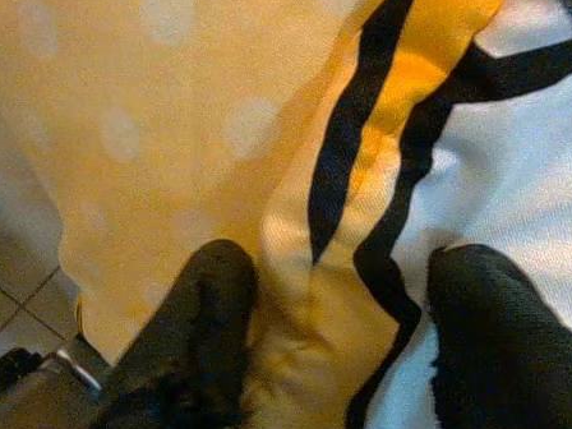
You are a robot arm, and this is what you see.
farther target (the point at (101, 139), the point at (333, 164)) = point at (101, 139)
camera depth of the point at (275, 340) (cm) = 10.2
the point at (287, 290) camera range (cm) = 9.8
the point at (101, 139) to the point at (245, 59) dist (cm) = 4.5
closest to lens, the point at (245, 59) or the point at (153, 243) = point at (245, 59)
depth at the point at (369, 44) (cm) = 8.7
